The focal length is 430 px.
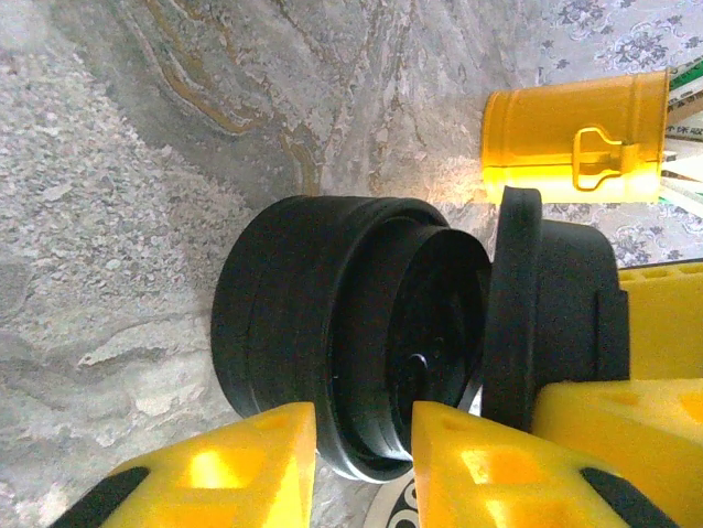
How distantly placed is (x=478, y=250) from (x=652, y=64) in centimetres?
50.5

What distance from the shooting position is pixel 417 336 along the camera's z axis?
0.392 ft

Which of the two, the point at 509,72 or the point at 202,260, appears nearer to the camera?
the point at 202,260

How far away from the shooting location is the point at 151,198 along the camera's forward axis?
11.4 centimetres

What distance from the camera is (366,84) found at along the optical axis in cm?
19.3

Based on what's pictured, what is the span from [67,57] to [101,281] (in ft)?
0.167

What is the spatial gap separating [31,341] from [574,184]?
1.017 feet

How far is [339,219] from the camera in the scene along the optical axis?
0.125 metres

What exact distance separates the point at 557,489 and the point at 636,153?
0.281 meters

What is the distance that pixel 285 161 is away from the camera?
0.508ft

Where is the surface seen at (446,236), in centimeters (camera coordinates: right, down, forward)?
(2.8, -0.8, 12.8)

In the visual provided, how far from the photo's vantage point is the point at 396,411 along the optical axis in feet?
0.362

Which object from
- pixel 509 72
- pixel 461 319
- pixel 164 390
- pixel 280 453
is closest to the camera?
pixel 280 453

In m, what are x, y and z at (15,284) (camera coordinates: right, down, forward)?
(-0.070, 0.004, 0.090)

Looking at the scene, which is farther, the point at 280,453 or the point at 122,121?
the point at 122,121

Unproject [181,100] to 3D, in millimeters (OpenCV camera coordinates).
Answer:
(-47, -45, 119)

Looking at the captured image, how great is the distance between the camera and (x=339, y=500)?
0.200 metres

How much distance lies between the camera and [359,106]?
19.0cm

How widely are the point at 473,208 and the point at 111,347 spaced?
0.269m

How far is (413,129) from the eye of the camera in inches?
9.20

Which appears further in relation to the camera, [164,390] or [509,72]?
[509,72]

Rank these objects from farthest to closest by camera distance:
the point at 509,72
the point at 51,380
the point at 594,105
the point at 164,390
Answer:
1. the point at 509,72
2. the point at 594,105
3. the point at 164,390
4. the point at 51,380

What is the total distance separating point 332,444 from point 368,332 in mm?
31
